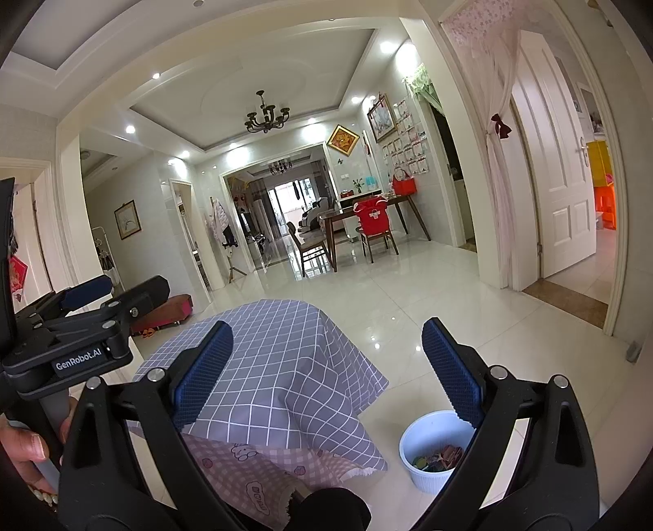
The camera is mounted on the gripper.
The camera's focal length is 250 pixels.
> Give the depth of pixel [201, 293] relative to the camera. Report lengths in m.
~3.35 m
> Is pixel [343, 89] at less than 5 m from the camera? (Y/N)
Y
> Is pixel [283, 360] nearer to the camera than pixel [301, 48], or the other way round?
pixel [283, 360]
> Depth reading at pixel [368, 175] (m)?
~4.82 m
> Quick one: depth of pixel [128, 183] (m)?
~2.75 m
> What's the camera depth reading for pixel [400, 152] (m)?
~3.36 m
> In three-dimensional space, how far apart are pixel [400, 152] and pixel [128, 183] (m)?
~4.06 m
